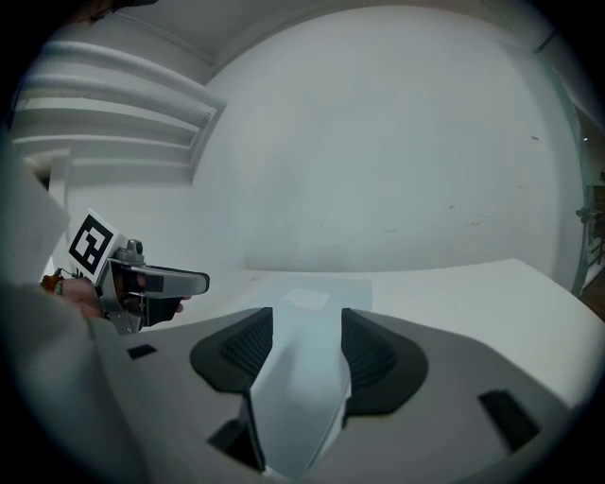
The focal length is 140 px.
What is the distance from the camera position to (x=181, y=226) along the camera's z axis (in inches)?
34.58

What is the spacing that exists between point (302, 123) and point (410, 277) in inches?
29.27

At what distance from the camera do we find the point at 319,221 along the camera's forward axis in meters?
0.638

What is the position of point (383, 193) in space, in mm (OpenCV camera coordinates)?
(310, -182, 510)

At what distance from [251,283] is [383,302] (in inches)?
19.66

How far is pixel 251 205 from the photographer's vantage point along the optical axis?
74.9cm

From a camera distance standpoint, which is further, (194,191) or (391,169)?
(194,191)

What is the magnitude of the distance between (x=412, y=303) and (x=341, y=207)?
0.436 metres

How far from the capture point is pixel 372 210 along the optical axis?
1.772 ft

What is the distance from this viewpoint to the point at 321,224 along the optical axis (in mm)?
635

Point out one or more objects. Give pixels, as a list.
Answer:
- shelf (113, 118)

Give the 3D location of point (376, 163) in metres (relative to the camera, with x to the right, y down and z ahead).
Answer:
(0.284, -0.302, 0.492)

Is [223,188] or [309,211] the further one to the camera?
[223,188]

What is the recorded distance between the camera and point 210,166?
31.68 inches

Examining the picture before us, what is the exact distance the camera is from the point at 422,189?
17.57 inches

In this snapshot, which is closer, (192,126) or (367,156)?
(367,156)

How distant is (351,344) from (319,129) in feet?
2.342

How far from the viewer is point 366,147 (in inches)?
19.32
